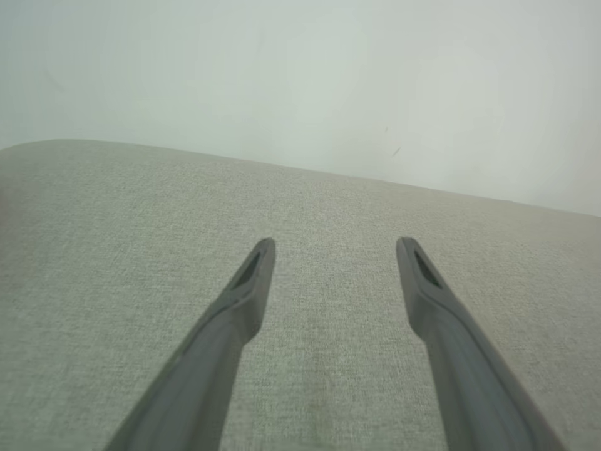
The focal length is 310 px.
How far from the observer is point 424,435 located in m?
0.15

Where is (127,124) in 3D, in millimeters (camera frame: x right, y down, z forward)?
(-309, -181, 568)

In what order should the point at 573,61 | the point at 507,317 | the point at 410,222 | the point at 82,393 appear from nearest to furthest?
1. the point at 82,393
2. the point at 507,317
3. the point at 410,222
4. the point at 573,61

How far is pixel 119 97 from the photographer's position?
544 millimetres

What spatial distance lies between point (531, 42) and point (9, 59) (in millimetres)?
877

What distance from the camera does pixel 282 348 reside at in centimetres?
18.4

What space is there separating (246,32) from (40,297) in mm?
459

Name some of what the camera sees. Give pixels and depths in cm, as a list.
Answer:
- pale wall (333, 75): 51.4 cm

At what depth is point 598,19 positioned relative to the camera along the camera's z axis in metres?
0.44

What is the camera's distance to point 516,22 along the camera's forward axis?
45.2cm

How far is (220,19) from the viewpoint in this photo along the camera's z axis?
47.6cm

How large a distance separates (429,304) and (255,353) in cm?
12.9

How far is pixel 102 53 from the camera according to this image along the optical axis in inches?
19.99

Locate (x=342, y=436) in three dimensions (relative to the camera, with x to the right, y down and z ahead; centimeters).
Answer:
(2.1, 10.5, 15.1)

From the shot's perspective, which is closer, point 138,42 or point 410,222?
point 410,222

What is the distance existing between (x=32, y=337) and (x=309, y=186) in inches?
10.42

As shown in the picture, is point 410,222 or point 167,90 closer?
point 410,222

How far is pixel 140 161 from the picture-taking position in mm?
369
